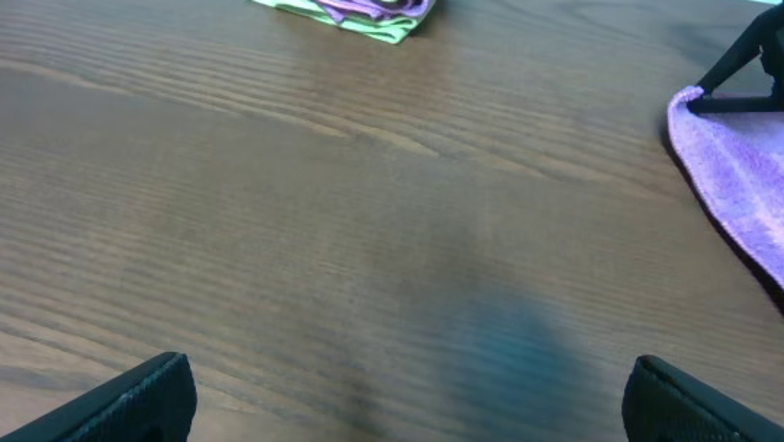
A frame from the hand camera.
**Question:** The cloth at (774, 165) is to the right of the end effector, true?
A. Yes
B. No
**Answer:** A

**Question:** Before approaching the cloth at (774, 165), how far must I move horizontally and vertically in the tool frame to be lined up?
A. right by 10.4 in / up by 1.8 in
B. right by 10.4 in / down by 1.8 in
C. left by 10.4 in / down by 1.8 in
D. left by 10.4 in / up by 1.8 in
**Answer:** B

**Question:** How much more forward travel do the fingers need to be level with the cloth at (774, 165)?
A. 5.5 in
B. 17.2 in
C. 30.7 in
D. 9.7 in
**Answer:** D

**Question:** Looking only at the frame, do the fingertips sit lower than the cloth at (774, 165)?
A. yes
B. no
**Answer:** A

